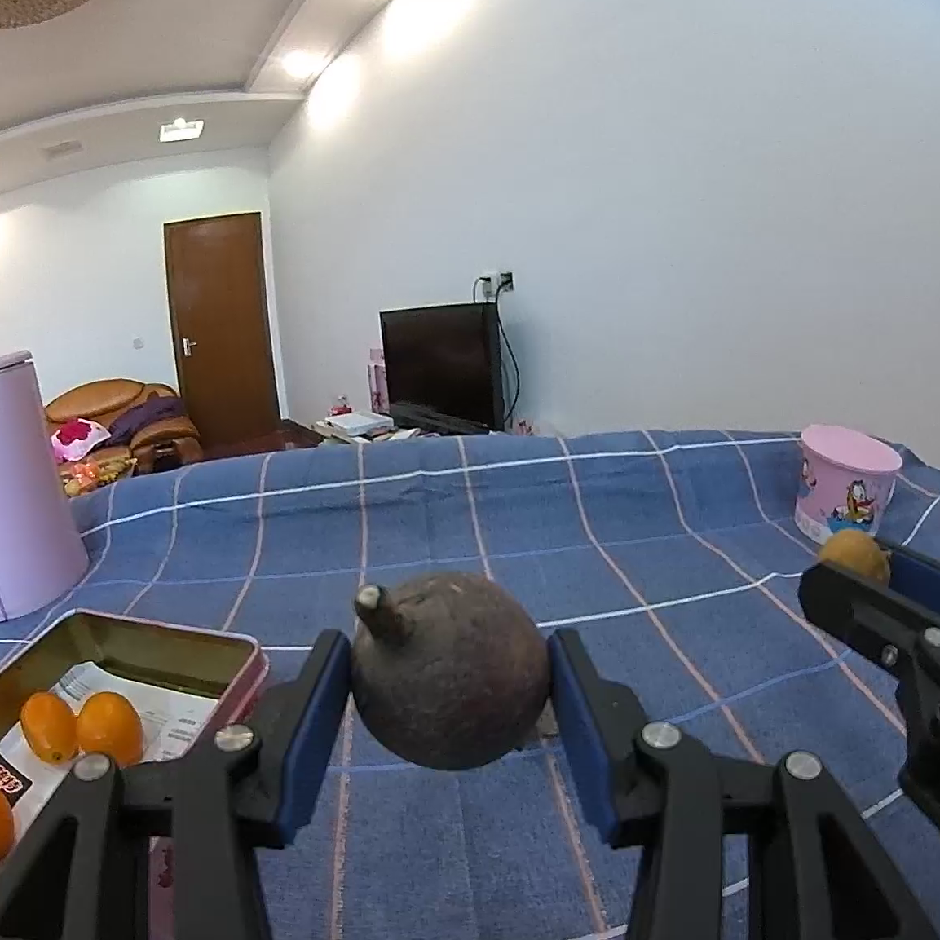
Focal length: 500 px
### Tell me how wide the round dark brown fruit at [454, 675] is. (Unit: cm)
4.4 centimeters.

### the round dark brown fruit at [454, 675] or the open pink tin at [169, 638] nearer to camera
The round dark brown fruit.

